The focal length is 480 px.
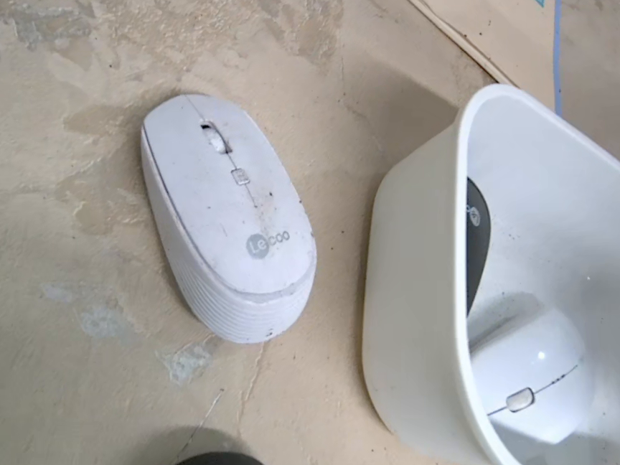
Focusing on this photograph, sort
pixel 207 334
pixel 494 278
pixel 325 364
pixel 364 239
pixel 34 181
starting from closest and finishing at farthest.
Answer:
pixel 34 181 → pixel 207 334 → pixel 325 364 → pixel 364 239 → pixel 494 278

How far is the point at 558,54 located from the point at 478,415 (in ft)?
1.19

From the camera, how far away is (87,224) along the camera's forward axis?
0.560 feet

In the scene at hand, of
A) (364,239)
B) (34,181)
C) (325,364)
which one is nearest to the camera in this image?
(34,181)

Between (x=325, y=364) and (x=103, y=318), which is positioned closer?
(x=103, y=318)

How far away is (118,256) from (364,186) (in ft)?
0.45

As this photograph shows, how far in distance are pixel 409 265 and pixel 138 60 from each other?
13.9 cm

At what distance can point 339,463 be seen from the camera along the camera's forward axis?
0.21 m

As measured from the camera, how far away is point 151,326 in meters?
0.17

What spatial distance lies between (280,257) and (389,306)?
0.06 m

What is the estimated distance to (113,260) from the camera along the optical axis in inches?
6.80

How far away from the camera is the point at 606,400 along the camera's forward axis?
340mm

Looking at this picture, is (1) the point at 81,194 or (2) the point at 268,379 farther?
(2) the point at 268,379

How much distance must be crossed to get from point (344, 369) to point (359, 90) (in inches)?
5.79

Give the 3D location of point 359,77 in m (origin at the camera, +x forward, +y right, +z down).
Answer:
(0.287, 0.025, -0.080)

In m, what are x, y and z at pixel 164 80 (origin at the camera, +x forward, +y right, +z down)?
(0.209, -0.064, -0.061)

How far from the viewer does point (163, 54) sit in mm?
213

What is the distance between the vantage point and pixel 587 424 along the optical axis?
0.32 m

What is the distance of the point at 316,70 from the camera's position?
0.27m

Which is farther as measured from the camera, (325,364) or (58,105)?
(325,364)

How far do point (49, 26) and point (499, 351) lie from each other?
9.97 inches

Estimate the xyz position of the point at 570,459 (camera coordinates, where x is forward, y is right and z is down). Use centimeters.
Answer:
(30.0, 15.3, 12.8)

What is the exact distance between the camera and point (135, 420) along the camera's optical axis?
6.30 inches
